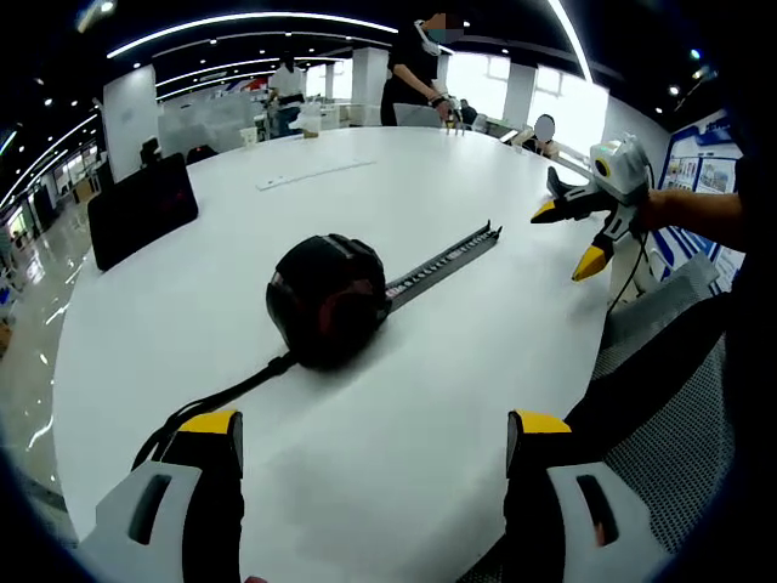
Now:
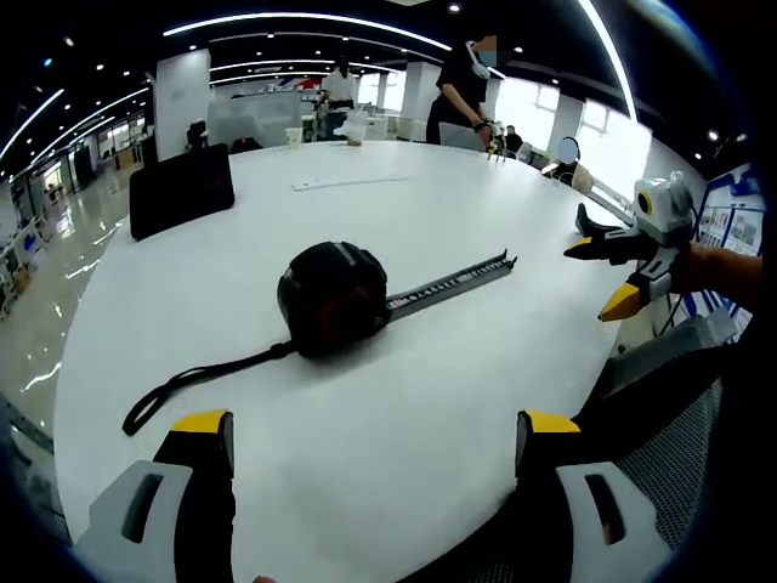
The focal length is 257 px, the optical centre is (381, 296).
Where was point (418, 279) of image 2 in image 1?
[408, 265]
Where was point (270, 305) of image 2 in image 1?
[260, 317]
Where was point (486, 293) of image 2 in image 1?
[477, 267]
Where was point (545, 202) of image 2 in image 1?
[513, 169]
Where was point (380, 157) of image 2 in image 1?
[340, 145]
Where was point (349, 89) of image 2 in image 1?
[296, 83]
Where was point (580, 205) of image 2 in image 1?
[550, 169]
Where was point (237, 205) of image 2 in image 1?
[202, 215]
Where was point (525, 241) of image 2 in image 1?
[503, 209]
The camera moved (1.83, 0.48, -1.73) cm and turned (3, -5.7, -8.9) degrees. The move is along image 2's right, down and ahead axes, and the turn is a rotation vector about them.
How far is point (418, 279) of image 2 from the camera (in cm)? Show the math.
In image 1: (408, 265)
Lens distortion: small
Without the rotation = (408, 265) rotated by (-3, 5.7, 8.9) degrees = (437, 285)
Parallax in x = 437 − 418 = 19 px
Pixels from centre = 437 − 381 = 56 px
Depth = (focal length × move right − pixels from centre × move ahead) ÷ parallax = (257 × 1.83 − 56 × (-1.73)) ÷ 19 = (470.31 − (-96.88)) ÷ 19 = 567.19 ÷ 19 = 29.9 cm
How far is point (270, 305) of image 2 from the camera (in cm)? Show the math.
In image 1: (260, 317)
Lens distortion: too large to triangulate
Estimated depth ≈ 25.0 cm
